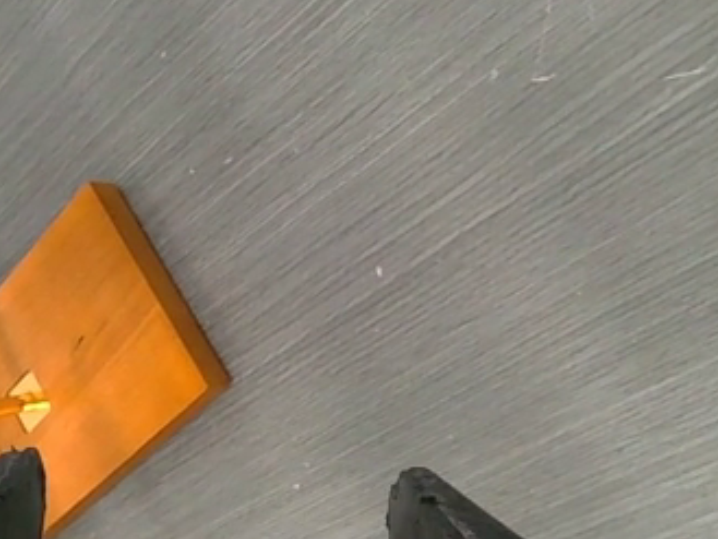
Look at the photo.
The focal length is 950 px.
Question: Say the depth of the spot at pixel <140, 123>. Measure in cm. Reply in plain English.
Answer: The distance from the camera to the spot at pixel <140, 123> is 45.6 centimeters.

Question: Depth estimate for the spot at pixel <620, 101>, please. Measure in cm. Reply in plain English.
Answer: Measured from the camera, the spot at pixel <620, 101> is 34.9 centimeters away.

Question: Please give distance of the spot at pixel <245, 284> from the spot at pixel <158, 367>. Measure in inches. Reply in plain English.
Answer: The vector from the spot at pixel <245, 284> to the spot at pixel <158, 367> has a length of 2.2 inches.

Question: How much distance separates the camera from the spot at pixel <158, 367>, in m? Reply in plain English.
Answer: The spot at pixel <158, 367> lies at roughly 0.428 meters from the camera.

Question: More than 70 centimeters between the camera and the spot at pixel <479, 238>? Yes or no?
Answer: no

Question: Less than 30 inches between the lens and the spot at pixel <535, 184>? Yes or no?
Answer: yes

